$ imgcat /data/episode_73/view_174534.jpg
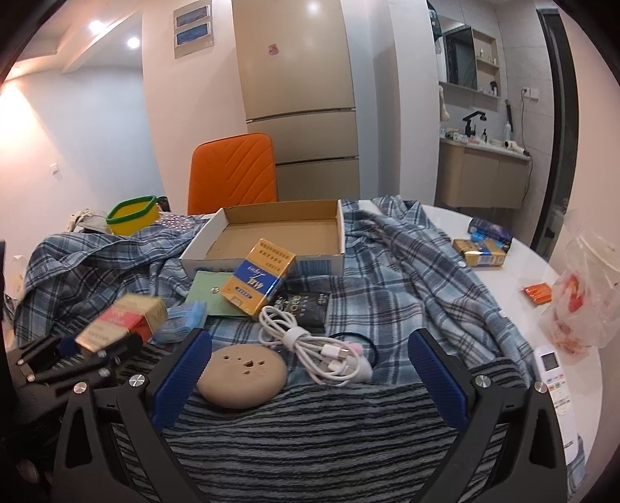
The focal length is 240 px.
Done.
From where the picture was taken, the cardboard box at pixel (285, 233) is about 0.424 meters away.
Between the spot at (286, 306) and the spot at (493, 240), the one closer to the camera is the spot at (286, 306).
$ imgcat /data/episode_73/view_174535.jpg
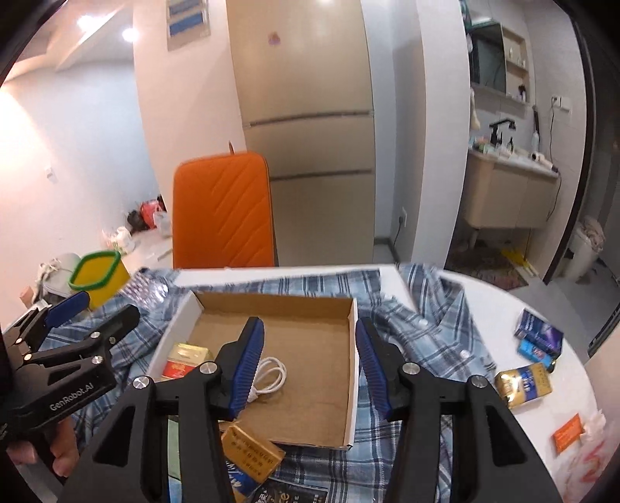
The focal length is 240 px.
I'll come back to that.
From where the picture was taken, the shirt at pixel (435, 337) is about 0.251 meters away.
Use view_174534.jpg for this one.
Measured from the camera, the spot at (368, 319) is 0.252 meters away.
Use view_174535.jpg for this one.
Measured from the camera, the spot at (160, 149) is 1.291 meters away.
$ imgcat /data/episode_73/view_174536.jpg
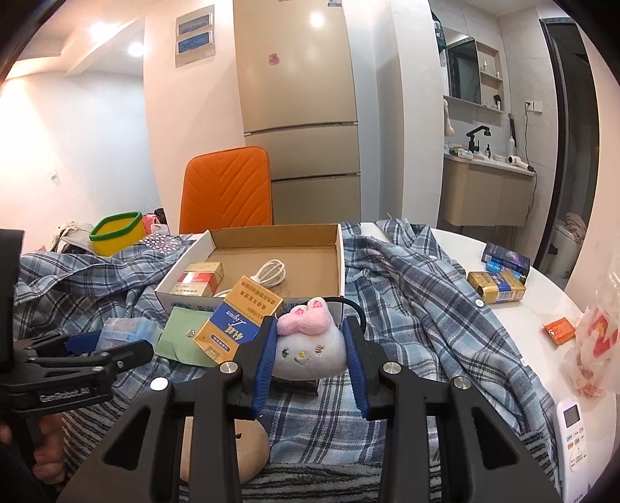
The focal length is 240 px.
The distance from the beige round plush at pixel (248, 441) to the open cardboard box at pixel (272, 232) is 0.328 meters.
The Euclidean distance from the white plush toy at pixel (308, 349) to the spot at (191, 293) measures 0.236 meters.
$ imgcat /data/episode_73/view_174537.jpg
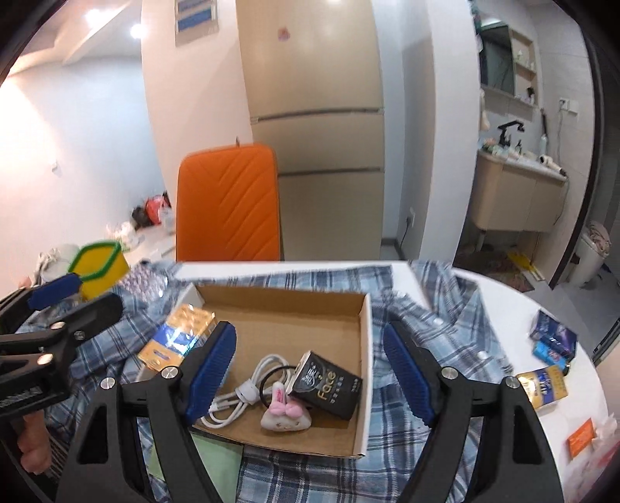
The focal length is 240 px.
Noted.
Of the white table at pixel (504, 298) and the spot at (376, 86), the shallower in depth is the white table at pixel (504, 298).
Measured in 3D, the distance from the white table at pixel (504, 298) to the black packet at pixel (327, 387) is 0.316 meters.
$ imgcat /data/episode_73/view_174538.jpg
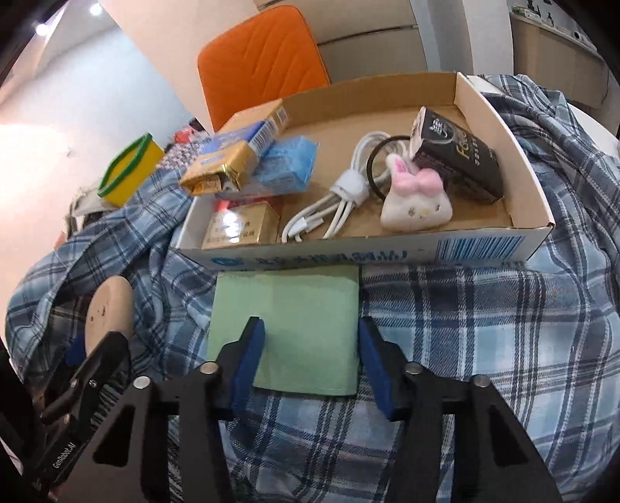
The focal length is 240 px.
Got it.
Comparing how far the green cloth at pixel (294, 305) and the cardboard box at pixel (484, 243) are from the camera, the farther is the green cloth.
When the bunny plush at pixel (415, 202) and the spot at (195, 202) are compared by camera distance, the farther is the spot at (195, 202).
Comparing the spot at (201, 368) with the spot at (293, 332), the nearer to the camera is the spot at (201, 368).
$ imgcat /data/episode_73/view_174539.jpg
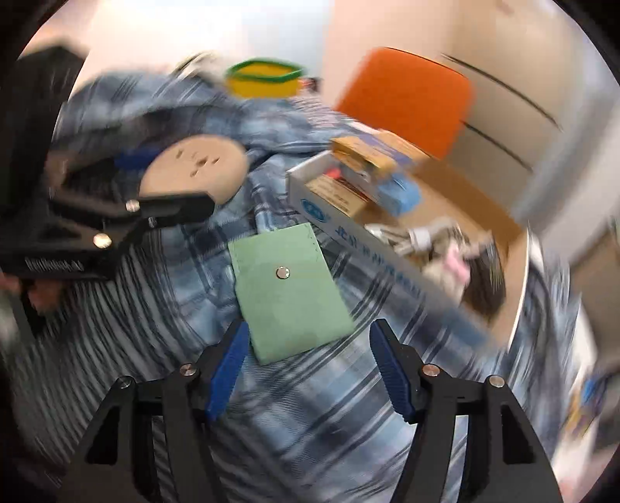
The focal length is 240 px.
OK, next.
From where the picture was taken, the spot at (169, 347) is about 0.146 meters away.
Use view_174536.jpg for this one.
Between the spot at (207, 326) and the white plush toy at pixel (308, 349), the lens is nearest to the white plush toy at pixel (308, 349).
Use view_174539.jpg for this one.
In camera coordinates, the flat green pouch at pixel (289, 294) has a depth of 0.170 meters.
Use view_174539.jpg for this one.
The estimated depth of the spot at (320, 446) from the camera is 0.120 meters.
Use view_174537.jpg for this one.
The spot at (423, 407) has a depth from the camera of 0.062 meters.
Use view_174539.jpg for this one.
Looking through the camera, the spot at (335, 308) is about 0.168 meters away.
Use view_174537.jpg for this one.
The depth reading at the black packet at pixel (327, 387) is 0.190 meters.
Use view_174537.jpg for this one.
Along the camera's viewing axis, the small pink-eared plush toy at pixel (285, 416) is 0.178 meters out.
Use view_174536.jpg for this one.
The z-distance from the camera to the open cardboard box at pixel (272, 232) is 0.403 meters.
